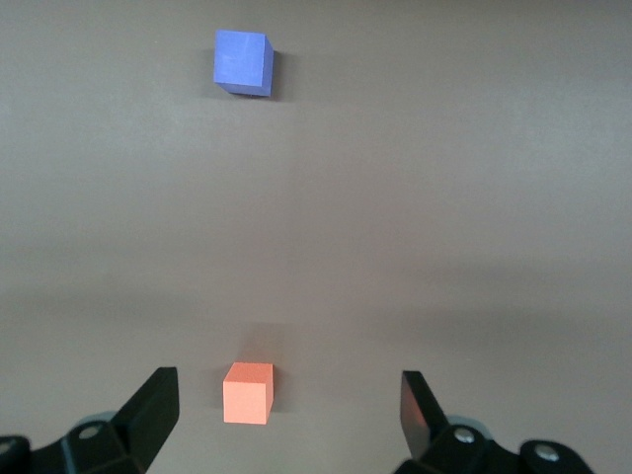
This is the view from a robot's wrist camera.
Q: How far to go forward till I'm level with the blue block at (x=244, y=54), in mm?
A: 316 millimeters
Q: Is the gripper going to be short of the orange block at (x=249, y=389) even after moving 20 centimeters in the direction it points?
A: Yes
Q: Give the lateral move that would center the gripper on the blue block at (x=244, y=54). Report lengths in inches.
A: 2.9 inches to the left
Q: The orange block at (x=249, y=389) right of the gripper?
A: No
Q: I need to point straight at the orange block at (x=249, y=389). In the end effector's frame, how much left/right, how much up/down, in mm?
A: 82 millimeters to the left and 192 millimeters down
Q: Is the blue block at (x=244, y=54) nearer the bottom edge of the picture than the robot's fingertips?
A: No
